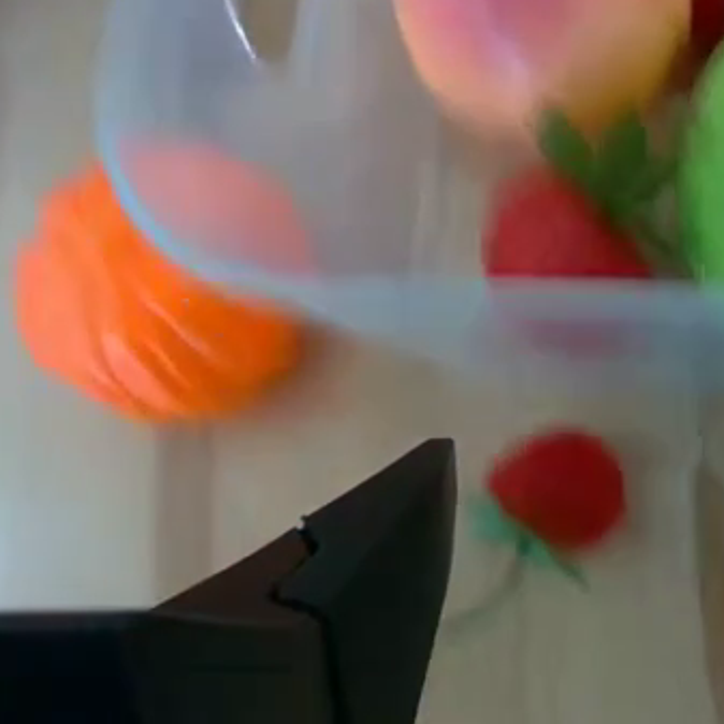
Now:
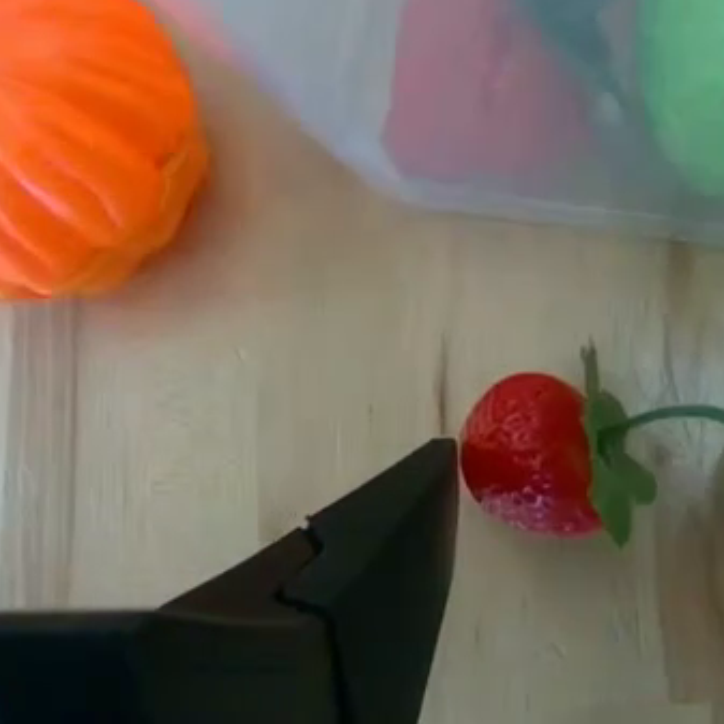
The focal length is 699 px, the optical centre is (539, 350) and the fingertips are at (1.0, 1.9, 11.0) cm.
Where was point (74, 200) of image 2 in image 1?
[215, 344]
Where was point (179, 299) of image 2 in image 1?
[286, 423]
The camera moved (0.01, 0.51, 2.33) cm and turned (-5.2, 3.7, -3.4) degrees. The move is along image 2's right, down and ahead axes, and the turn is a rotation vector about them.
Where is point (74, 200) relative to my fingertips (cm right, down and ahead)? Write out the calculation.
Match in image 1: (215, 344)
Lens distortion: small
With the camera's turn undone = (215, 344) rotated by (5.2, -3.7, 3.4) degrees = (159, 258)
Parallax in x = 159 − 74 = 85 px
Pixels from centre = 159 − 539 = -380 px
Depth = (focal length × move right − pixels from centre × move ahead) ÷ parallax = (699 × 0.01 − (-380) × 2.33) ÷ 85 = (6.99 − (-885.4)) ÷ 85 = 892.39 ÷ 85 = 10.5 cm
Right of the camera = (x − centre x) × depth ÷ focal length = (74 − 539) × 10.5 ÷ 699 = -7.0 cm
Down from the camera = (y − centre y) × depth ÷ focal length = (200 − 350) × 10.5 ÷ 699 = -2.3 cm
Offset = (right, down, depth) − fingertips = (-7.0, -2.3, 10.5) − (1.0, 1.9, 11.0) = (-8.0, -4.2, -0.5) cm
Between the fingers? no
